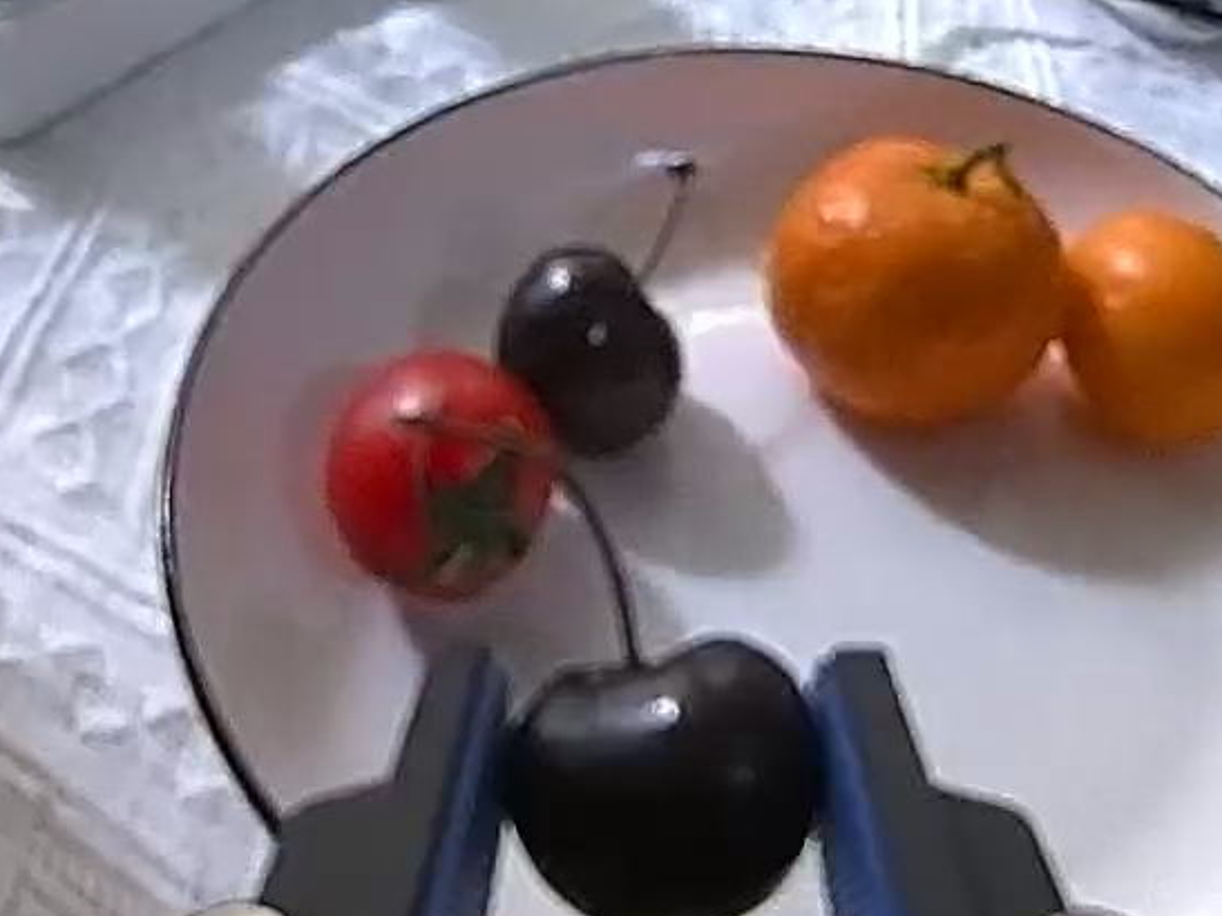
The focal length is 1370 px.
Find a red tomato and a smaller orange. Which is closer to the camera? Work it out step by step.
Red tomato: at (441, 468), depth ≈ 15.7 cm
Smaller orange: at (1165, 329), depth ≈ 18.8 cm
Comparison: 15.7 < 18.8
Answer: red tomato
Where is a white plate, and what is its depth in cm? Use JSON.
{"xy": [1106, 760], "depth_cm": 16.5}
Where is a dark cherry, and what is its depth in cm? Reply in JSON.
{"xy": [662, 809], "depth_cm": 10.7}
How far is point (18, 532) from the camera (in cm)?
18.3
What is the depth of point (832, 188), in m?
0.19
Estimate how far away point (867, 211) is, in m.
0.19
